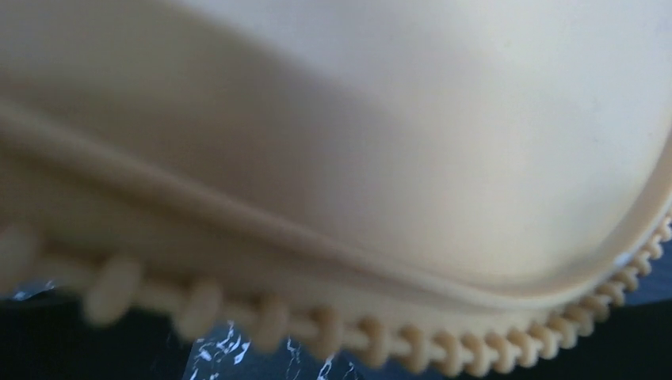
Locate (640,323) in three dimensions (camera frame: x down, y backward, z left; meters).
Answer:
(0.017, -0.045, -0.040)

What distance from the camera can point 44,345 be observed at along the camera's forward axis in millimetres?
58

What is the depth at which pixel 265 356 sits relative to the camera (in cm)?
35.1

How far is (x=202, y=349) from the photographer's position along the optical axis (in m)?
0.32

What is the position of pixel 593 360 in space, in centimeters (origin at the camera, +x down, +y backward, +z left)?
(2.7, -5.5, -4.2)

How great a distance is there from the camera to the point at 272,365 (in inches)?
13.96

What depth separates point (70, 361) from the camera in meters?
0.06

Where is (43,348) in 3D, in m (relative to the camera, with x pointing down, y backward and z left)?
(0.027, -0.058, 0.050)

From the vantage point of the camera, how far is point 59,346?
6.1 centimetres

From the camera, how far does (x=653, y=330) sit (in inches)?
1.81

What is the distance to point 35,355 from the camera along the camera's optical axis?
0.06 meters

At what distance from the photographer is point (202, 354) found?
31.9cm
